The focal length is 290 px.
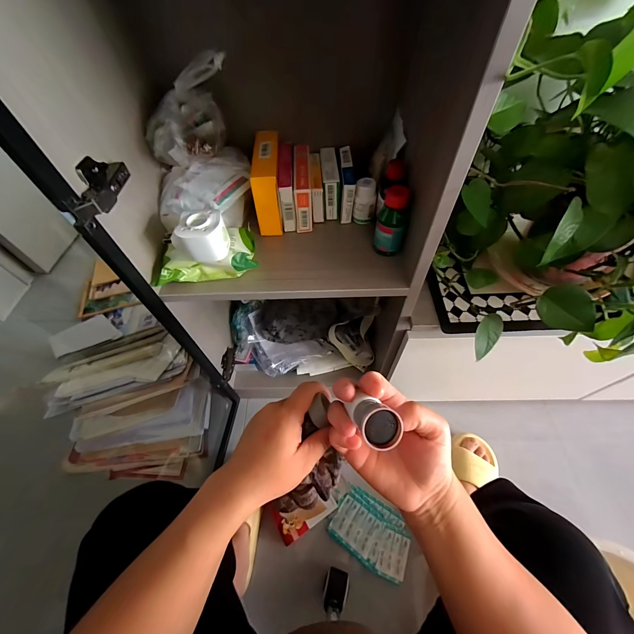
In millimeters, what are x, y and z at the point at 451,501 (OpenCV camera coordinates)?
(108, 149, 232)

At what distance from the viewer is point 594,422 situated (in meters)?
0.733

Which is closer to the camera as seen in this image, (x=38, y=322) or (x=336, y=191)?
(x=336, y=191)

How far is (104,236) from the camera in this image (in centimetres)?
31.5

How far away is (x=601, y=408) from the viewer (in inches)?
28.49

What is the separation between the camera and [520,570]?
0.223 metres

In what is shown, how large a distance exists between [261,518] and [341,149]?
76.7 centimetres

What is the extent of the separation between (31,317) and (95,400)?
66.6cm

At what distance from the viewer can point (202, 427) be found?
0.703 meters

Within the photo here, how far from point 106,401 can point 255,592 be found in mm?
542

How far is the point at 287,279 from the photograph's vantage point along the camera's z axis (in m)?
0.476

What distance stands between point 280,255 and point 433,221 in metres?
0.255

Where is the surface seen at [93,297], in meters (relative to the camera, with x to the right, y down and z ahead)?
(-0.764, -0.066, 0.982)

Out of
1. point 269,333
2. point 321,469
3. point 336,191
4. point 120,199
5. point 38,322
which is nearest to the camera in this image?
point 321,469

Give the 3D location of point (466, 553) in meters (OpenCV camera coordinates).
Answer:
(0.114, 0.182, 0.221)

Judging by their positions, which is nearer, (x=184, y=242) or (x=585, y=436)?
(x=184, y=242)

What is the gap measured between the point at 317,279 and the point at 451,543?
359mm

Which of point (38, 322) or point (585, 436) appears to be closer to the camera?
point (585, 436)

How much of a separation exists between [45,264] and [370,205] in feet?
4.165

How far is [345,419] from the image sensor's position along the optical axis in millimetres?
235

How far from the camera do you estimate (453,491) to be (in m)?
0.235

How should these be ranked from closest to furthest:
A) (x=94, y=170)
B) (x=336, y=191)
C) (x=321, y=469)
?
(x=321, y=469) → (x=94, y=170) → (x=336, y=191)

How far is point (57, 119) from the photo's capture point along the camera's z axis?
0.267 metres
